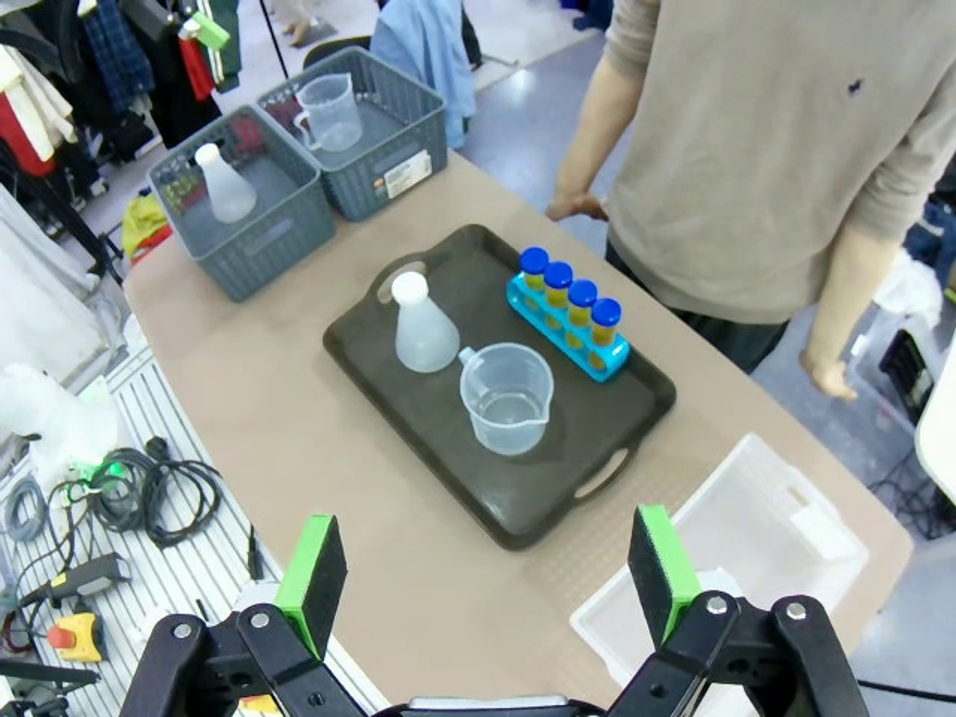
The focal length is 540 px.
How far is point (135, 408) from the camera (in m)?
0.87
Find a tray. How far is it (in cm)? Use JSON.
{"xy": [519, 496], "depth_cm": 61.6}
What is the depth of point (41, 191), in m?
1.53
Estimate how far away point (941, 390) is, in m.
0.61
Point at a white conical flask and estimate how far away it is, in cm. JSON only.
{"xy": [426, 336], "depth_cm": 64.3}
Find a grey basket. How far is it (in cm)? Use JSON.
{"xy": [244, 254], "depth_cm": 71.2}
